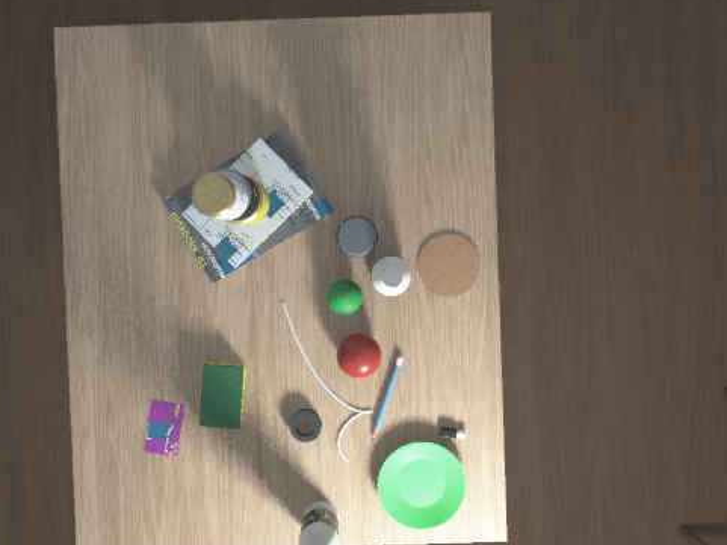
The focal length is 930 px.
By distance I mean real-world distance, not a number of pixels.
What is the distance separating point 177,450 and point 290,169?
1.606ft

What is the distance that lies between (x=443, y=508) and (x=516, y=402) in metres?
0.983

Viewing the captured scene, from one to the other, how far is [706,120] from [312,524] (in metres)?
1.616

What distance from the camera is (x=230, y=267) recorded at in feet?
4.884

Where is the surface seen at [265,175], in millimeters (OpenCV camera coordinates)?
(-154, -152, 1464)

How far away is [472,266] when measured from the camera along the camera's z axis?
4.929 feet

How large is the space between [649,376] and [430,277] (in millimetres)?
1175

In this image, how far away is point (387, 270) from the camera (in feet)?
4.366

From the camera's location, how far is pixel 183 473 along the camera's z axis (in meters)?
1.511

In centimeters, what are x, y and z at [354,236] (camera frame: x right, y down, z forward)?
(-1.3, -5.3, 136.5)

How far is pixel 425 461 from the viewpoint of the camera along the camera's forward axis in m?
1.511

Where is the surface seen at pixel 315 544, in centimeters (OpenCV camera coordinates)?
(-6.9, 39.0, 134.0)

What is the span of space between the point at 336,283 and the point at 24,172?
4.263 ft

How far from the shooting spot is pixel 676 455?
245.9cm

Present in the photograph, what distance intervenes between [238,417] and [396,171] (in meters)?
0.467

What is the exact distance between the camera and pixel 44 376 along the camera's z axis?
2.434 m

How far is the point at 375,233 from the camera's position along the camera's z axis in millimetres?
1366

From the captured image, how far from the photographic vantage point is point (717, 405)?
8.059ft
